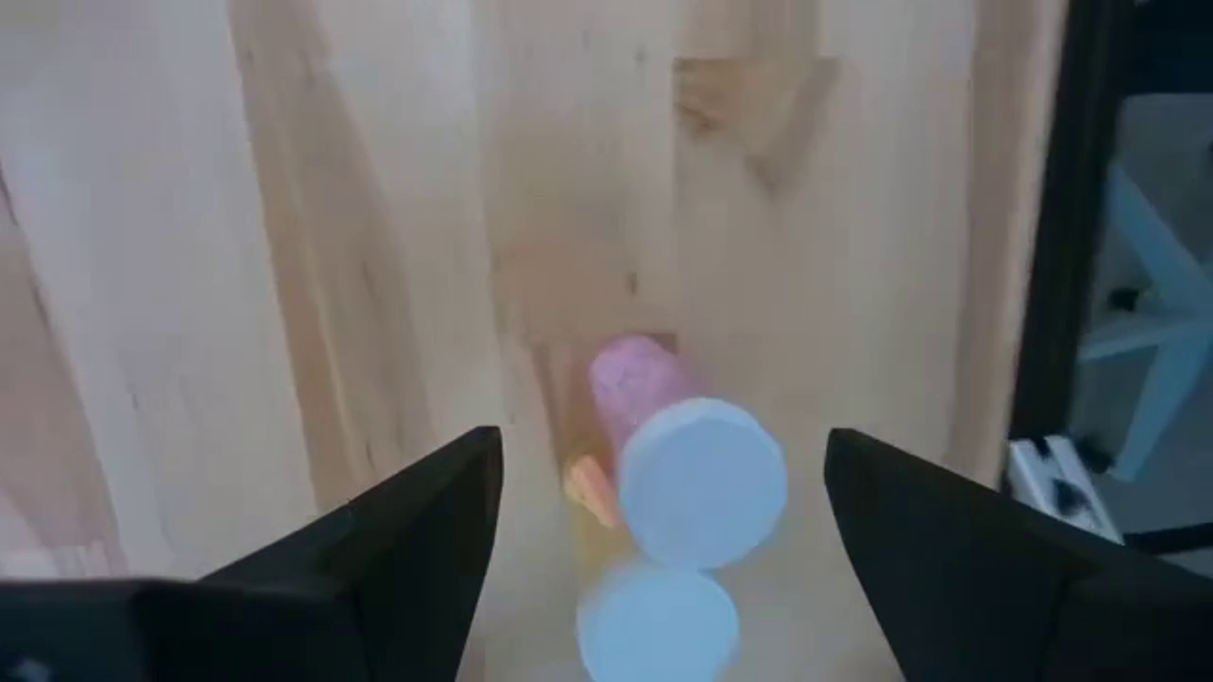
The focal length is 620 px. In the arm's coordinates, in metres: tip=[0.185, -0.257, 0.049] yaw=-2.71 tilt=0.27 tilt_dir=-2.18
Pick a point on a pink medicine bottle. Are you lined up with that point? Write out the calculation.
Pink medicine bottle: at (662, 446)
Spot straight below the gripper: (668, 453)
Gap right in the image: about -0.007 m
Gap up in the image: about 0.007 m
Image right, in the arm's axes = (cos(yaw), sin(yaw)) = (cos(-2.71), sin(-2.71)) = (-0.908, -0.418)
Image up, in the arm's axes = (-sin(yaw), cos(yaw)) = (0.418, -0.908)
Move = gap right * image right + gap up * image up = -0.007 * (-0.908, -0.418) + 0.007 * (0.418, -0.908) = (0.009, -0.003) m
Goal = tip + move = (0.185, -0.257) + (0.009, -0.003) = (0.194, -0.260) m
Length of the move = sqrt(0.009^2 + (-0.003)^2) = 0.009 m
Lined up (within 0.02 m)? 0.009 < 0.02, so yes
